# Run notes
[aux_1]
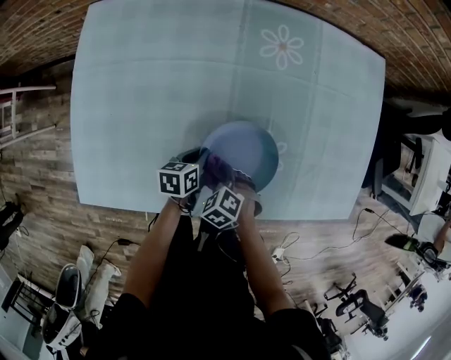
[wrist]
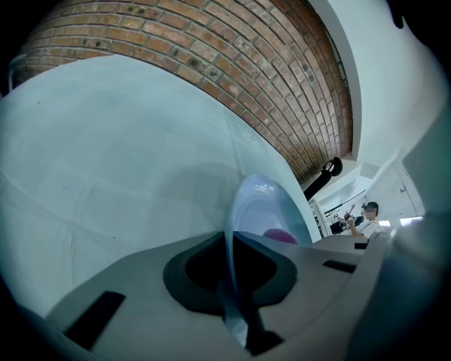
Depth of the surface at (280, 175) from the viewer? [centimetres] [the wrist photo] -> The surface at (280, 175) has a depth from the camera of 40.6 centimetres.
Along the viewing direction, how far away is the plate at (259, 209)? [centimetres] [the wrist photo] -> Relative to the camera, the plate at (259, 209) sits at a depth of 16.9 centimetres.
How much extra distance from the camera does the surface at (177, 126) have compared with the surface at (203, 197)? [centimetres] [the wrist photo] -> The additional distance from the camera to the surface at (177, 126), beyond the surface at (203, 197), is 3.6 centimetres.
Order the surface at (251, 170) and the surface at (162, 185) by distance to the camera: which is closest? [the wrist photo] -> Comparing the surface at (251, 170) with the surface at (162, 185), the nearer to the camera is the surface at (162, 185).
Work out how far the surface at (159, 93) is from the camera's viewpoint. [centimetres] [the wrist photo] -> In camera coordinates, the surface at (159, 93) has a depth of 18.2 centimetres.
